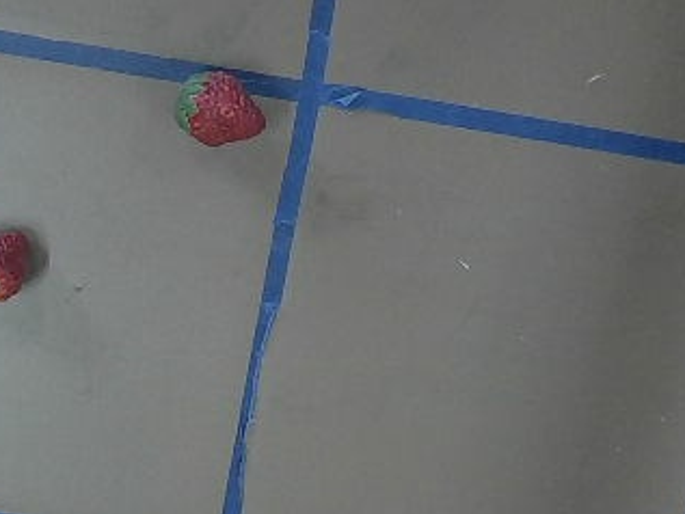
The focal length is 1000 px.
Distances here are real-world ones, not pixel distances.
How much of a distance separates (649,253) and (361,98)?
0.513ft

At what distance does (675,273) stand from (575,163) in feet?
0.24

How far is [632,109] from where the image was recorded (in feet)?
1.56

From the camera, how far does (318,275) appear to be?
478mm

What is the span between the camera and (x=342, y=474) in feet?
1.64

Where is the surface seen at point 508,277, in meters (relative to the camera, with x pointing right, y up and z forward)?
(0.079, -0.010, 0.487)

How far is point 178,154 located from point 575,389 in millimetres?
225

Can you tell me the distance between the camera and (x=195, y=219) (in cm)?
46.6

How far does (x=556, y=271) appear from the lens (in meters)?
0.49

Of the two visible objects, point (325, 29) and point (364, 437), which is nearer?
point (325, 29)

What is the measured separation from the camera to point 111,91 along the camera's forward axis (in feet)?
1.48

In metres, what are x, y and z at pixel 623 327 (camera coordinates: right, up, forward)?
(0.135, -0.034, 0.498)

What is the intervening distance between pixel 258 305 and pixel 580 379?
162 millimetres

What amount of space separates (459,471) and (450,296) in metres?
0.09

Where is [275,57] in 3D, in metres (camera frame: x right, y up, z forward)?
(-0.030, 0.090, 0.455)

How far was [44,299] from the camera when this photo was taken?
1.532ft

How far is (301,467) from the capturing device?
19.57 inches

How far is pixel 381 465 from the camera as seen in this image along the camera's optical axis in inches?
19.73

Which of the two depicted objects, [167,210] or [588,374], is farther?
[588,374]

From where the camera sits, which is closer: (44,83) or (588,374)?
(44,83)

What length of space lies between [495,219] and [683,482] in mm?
170
